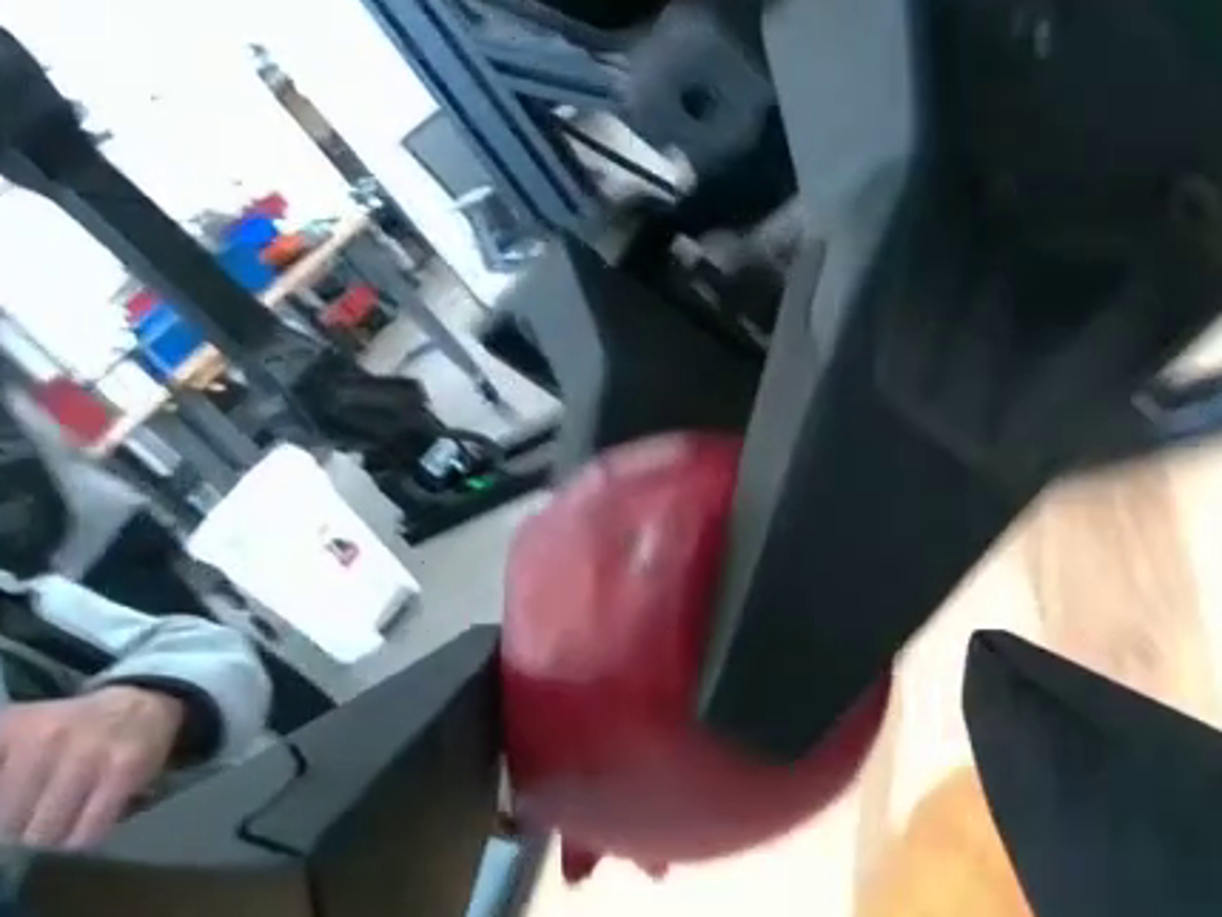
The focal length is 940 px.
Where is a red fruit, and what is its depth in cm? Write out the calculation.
Location: (628, 676)
Edge pixels: (549, 504), (764, 840)
Span in the image = √((764 − 549)² + (840 − 504)²) = 399 px
Physical span ≈ 4.2 cm
Distance = focal length × physical span / span in the image = 940 × 4.2 / 399 = 9.9 cm
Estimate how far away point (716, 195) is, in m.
0.148
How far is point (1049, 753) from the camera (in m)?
0.088
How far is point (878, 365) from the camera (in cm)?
8.9
